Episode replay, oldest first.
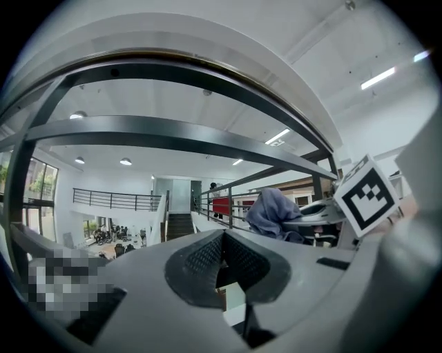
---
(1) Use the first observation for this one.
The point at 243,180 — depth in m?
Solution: about 1.6 m
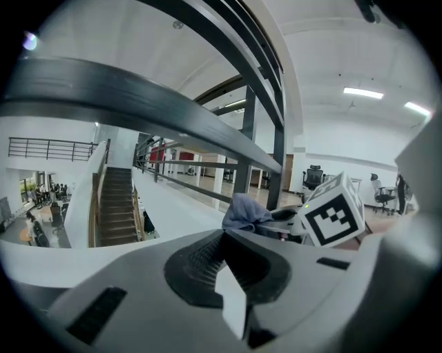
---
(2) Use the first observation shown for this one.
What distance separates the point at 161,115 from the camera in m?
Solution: about 3.3 m
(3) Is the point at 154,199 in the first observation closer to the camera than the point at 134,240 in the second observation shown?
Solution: no
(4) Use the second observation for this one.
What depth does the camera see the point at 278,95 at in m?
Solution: about 0.4 m
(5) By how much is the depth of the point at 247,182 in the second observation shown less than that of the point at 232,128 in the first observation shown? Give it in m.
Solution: 3.6 m
